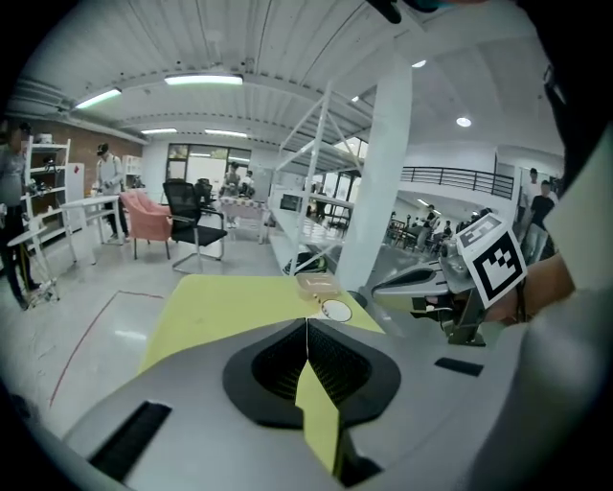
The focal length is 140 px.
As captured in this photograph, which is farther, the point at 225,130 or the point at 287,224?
the point at 225,130

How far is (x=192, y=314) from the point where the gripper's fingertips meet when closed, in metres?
0.397

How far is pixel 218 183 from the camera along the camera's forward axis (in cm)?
454.1

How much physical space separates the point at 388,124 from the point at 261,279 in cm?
138.0

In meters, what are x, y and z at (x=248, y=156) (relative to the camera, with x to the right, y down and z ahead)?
(-2.008, -3.182, 4.470)

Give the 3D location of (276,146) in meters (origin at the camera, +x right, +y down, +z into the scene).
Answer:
(-1.033, -3.579, 4.520)

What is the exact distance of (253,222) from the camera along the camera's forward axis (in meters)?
3.751

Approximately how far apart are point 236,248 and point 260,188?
3.505m

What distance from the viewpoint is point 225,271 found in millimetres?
1636

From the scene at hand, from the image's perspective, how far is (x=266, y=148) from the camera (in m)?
4.489

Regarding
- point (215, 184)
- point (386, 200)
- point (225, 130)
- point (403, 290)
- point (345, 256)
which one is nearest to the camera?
point (403, 290)

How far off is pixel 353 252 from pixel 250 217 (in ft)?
6.685

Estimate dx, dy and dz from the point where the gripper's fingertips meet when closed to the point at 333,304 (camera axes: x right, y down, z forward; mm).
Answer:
(65, 95, 244)

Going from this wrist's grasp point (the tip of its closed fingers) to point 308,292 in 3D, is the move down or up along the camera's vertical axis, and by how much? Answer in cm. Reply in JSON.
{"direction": "down", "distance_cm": 9.7}

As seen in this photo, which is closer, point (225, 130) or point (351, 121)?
point (351, 121)

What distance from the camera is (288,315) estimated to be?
1.345ft

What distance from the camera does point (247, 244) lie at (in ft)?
8.453

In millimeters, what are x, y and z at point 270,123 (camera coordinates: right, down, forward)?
(-943, -3356, 3189)

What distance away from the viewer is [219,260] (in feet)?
5.993

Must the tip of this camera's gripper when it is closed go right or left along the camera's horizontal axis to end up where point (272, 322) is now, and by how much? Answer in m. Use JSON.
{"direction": "left", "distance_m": 0.099}

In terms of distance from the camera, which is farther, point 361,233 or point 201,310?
point 361,233

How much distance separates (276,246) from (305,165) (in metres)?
1.278

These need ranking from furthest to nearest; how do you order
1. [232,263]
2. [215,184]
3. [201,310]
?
1. [215,184]
2. [232,263]
3. [201,310]

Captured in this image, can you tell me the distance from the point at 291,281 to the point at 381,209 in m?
0.952

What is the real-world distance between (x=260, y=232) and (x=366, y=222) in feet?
6.772

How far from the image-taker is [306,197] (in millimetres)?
1101

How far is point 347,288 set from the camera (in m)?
1.327
